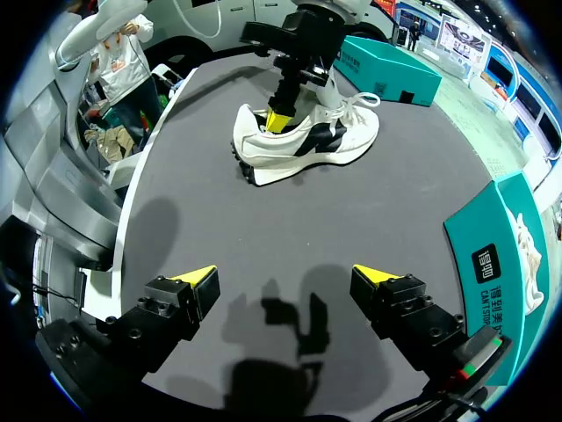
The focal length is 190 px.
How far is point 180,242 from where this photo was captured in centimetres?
26.4

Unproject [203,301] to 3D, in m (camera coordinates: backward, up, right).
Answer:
(-0.084, -0.054, -0.045)

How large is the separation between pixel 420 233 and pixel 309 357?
0.254 metres

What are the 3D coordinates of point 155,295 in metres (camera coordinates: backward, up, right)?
(-0.062, -0.043, -0.059)

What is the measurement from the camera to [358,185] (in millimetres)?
301

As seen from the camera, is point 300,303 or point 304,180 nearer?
point 300,303

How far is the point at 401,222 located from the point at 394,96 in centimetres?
42.5

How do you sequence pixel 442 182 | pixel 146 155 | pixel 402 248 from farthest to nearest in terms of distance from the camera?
pixel 146 155, pixel 442 182, pixel 402 248

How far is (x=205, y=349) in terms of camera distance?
0.181 m

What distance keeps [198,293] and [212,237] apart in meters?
0.198

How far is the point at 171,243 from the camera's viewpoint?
0.264m

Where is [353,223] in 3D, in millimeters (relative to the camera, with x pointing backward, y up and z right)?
(-267, -32, 103)

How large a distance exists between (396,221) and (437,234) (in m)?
0.095

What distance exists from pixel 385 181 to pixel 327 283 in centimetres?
20.7

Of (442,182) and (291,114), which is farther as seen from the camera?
(442,182)

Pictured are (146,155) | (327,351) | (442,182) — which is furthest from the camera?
(146,155)

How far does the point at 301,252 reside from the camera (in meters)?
0.250

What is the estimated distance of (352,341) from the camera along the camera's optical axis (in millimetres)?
182

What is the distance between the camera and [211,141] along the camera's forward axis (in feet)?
1.237

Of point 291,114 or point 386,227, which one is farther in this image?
point 386,227

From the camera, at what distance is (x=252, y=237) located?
10.43 inches

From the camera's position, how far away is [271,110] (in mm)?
243

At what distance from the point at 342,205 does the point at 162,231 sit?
30.9 centimetres
